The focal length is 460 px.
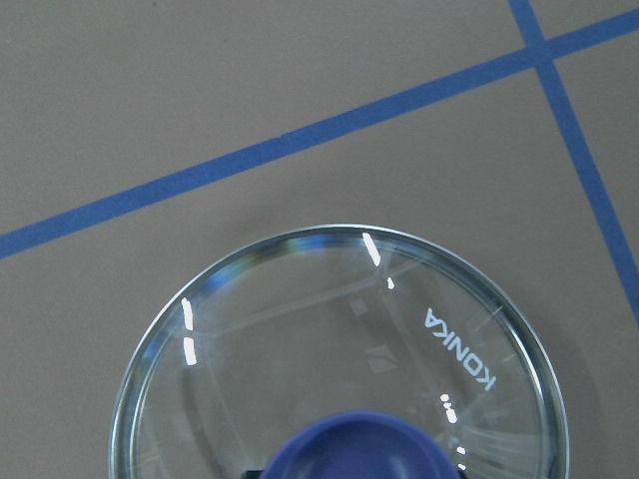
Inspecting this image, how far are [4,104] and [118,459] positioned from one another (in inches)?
6.55

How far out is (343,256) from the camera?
0.681 feet

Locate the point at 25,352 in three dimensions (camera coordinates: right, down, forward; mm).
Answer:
(-132, 50, 208)

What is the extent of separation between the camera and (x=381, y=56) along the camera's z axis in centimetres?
21.9

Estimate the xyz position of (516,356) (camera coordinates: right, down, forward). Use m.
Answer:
(0.086, 0.050, 0.201)

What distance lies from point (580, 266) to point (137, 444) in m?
0.215

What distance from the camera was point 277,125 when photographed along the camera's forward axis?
21.6 cm

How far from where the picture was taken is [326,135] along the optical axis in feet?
0.710

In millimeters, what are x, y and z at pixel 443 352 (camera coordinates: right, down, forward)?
(55, 49, 205)

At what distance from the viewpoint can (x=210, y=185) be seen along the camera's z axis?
0.214 metres

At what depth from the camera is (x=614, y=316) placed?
0.218 meters

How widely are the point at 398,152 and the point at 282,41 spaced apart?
76mm

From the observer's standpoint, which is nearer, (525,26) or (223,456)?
(223,456)

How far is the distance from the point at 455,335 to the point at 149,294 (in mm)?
139

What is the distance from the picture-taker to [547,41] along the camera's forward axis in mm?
222

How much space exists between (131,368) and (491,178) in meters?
0.184

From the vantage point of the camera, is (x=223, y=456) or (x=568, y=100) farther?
(x=568, y=100)

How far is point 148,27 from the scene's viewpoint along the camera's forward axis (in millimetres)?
215

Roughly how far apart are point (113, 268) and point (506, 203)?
18.5 centimetres

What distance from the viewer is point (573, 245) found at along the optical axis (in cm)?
21.9
